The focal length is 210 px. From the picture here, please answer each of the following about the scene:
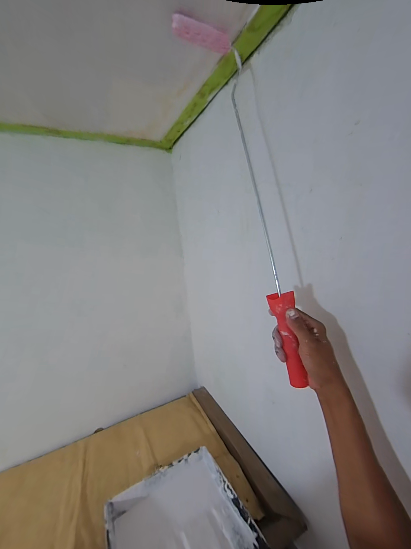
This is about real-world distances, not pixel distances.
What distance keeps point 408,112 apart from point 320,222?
15.9cm

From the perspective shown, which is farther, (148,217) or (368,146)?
(148,217)

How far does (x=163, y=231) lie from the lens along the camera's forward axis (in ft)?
3.124

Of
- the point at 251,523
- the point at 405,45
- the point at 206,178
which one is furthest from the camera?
the point at 206,178

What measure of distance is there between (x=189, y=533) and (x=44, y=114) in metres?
1.107

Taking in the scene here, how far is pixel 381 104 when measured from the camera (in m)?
0.280

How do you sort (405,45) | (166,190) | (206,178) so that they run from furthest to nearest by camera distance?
(166,190)
(206,178)
(405,45)

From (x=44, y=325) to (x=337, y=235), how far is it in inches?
43.98

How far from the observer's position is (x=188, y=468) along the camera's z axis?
0.634 m

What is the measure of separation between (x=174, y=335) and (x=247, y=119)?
895mm

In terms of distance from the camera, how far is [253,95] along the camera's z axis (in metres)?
0.427

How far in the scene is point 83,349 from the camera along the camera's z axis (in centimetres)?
91.8

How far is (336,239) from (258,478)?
0.702 m

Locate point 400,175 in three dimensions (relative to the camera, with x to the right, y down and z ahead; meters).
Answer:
(0.244, -0.124, 0.264)

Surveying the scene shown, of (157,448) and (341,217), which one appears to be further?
(157,448)

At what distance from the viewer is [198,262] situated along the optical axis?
84.6cm

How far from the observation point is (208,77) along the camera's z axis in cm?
47.1

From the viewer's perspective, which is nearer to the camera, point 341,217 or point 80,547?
point 341,217

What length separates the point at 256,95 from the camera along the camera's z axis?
0.422 metres

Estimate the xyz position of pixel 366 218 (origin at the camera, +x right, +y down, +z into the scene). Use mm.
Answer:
(231, -80, 301)

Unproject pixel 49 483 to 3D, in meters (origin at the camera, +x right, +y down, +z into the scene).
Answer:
(-0.485, 0.649, 0.654)

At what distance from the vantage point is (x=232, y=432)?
0.757 meters

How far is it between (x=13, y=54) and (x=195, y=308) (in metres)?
0.831
